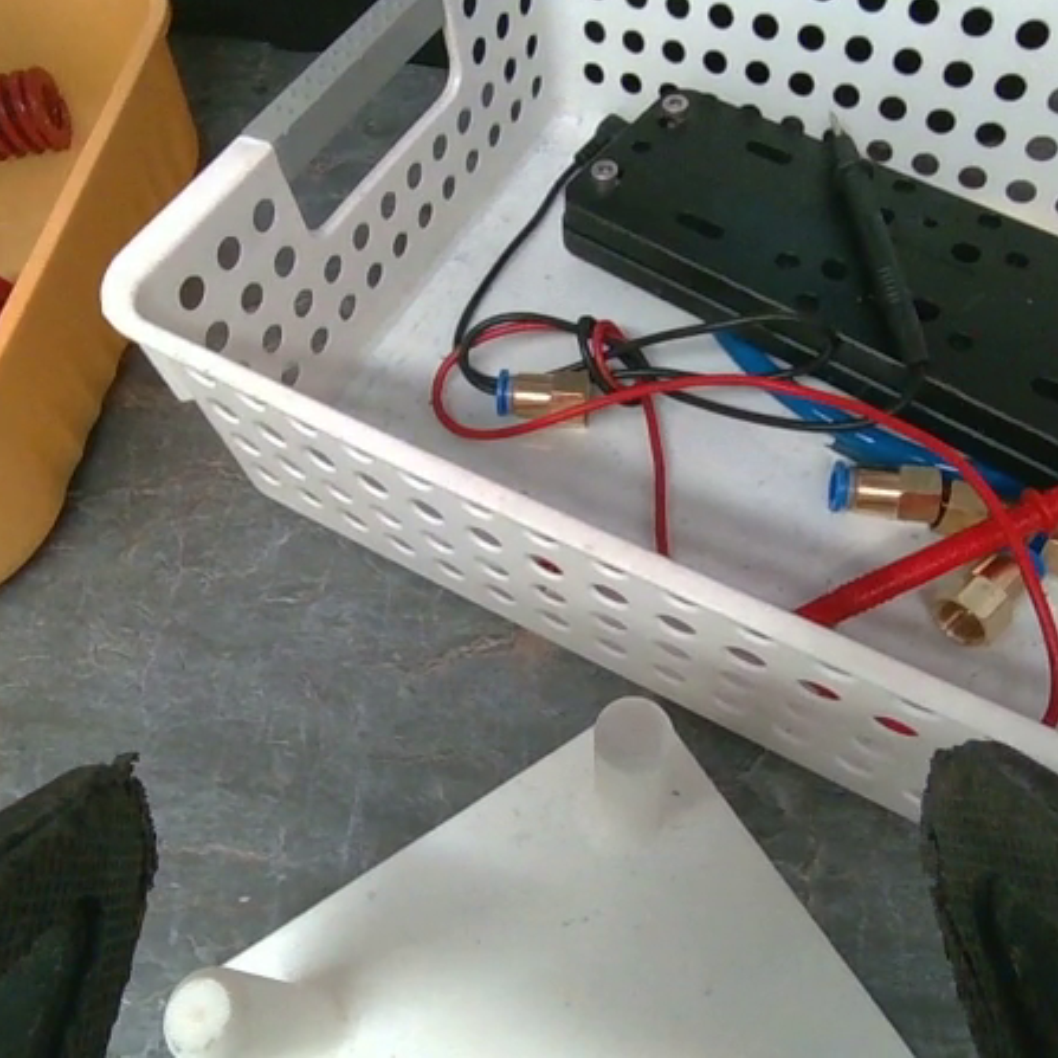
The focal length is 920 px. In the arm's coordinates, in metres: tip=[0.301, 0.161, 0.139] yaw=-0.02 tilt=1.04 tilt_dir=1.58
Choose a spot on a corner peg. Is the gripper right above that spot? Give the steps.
Corner peg: pixel (202, 1009)
Where the gripper would land: (542, 940)
Error right in the picture: about -0.049 m
Error up in the picture: about -0.016 m
Picture right, in the arm's axes = (cos(yaw), sin(yaw)) = (cos(-0.02), sin(-0.02)) = (1.000, -0.020)
Picture up, in the arm's axes = (-sin(yaw), cos(yaw)) = (0.020, 1.000)
Move = error right * picture right + error up * picture up = -0.049 * (1.000, -0.020) + (-0.016) * (0.020, 1.000) = (-0.049, -0.015) m
New position = tip + move = (0.301, 0.161) + (-0.049, -0.015) = (0.252, 0.146) m
Distance to move = sqrt((-0.049)^2 + (-0.015)^2) = 0.051 m
Lined up (within 0.02 m)? 0.051 >= 0.02, so no
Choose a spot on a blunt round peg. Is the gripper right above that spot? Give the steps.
Blunt round peg: pixel (630, 749)
Where the gripper would land: (542, 940)
Error right in the picture: about 0.018 m
Error up in the picture: about 0.023 m
Picture right, in the arm's axes = (cos(yaw), sin(yaw)) = (cos(-0.02), sin(-0.02)) = (1.000, -0.020)
Picture up, in the arm's axes = (-sin(yaw), cos(yaw)) = (0.020, 1.000)
Move = error right * picture right + error up * picture up = 0.018 * (1.000, -0.020) + 0.023 * (0.020, 1.000) = (0.018, 0.023) m
New position = tip + move = (0.301, 0.161) + (0.018, 0.023) = (0.319, 0.184) m
Distance to move = sqrt(0.018^2 + 0.023^2) = 0.029 m
Lined up (within 0.02 m)? 0.029 >= 0.02, so no
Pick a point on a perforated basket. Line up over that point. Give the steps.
Perforated basket: pixel (342, 431)
Where the gripper would land: (542, 940)
Error right in the picture: about -0.036 m
Error up in the picture: about 0.082 m
Picture right, in the arm's axes = (cos(yaw), sin(yaw)) = (cos(-0.02), sin(-0.02)) = (1.000, -0.020)
Picture up, in the arm's axes = (-sin(yaw), cos(yaw)) = (0.020, 1.000)
Move = error right * picture right + error up * picture up = -0.036 * (1.000, -0.020) + 0.082 * (0.020, 1.000) = (-0.034, 0.083) m
New position = tip + move = (0.301, 0.161) + (-0.034, 0.083) = (0.267, 0.244) m
Distance to move = sqrt((-0.034)^2 + 0.083^2) = 0.090 m
Lined up before moving (within 0.02 m)? 0.090 >= 0.02, so no
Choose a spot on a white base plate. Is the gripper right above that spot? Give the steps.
White base plate: pixel (699, 973)
Where the gripper would land: (542, 940)
Error right in the picture: about 0.032 m
Error up in the picture: about -0.006 m
Picture right, in the arm's axes = (cos(yaw), sin(yaw)) = (cos(-0.02), sin(-0.02)) = (1.000, -0.020)
Picture up, in the arm's axes = (-sin(yaw), cos(yaw)) = (0.020, 1.000)
Move = error right * picture right + error up * picture up = 0.032 * (1.000, -0.020) + (-0.006) * (0.020, 1.000) = (0.032, -0.007) m
New position = tip + move = (0.301, 0.161) + (0.032, -0.007) = (0.333, 0.154) m
Distance to move = sqrt(0.032^2 + (-0.007)^2) = 0.033 m
Lined up (within 0.02 m)? 0.033 >= 0.02, so no
